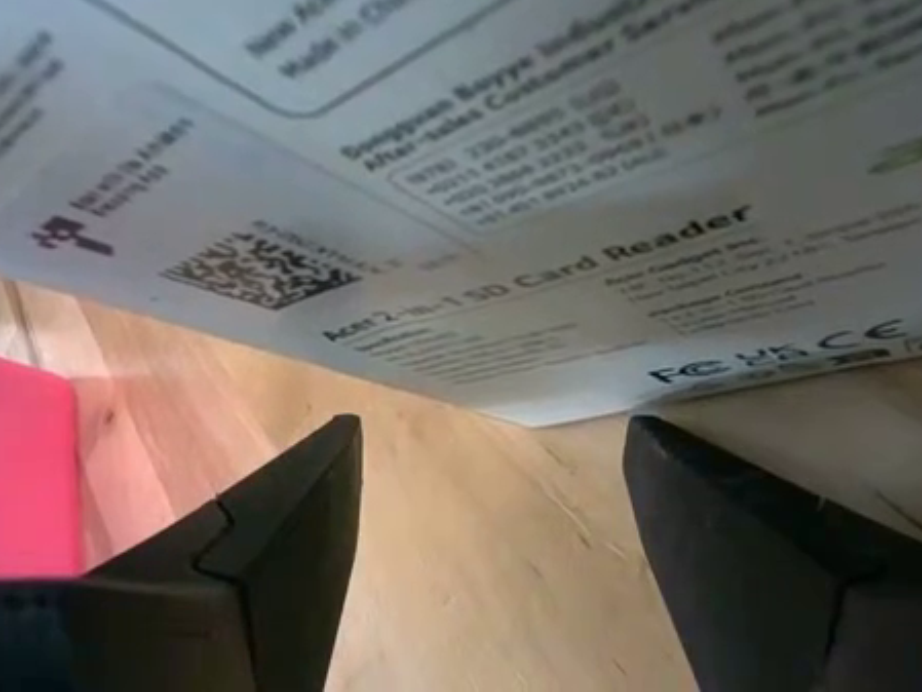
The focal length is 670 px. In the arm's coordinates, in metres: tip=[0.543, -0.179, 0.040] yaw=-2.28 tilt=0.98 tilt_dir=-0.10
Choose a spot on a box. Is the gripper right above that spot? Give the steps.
Box: pixel (561, 187)
Spot straight below the gripper: (498, 445)
Offset right in the picture: about 0.044 m
Offset up in the picture: about 0.002 m
Picture right, in the arm's axes = (cos(yaw), sin(yaw)) = (cos(-2.28), sin(-2.28)) = (-0.651, -0.759)
Picture up, in the arm's axes = (-sin(yaw), cos(yaw)) = (0.759, -0.651)
Move = offset right * picture right + offset up * picture up = 0.044 * (-0.651, -0.759) + 0.002 * (0.759, -0.651) = (-0.027, -0.035) m
Goal = tip + move = (0.543, -0.179) + (-0.027, -0.035) = (0.516, -0.214) m
Length of the move = sqrt((-0.027)^2 + (-0.035)^2) = 0.044 m
Lined up (within 0.02 m)? 0.044 >= 0.02, so no
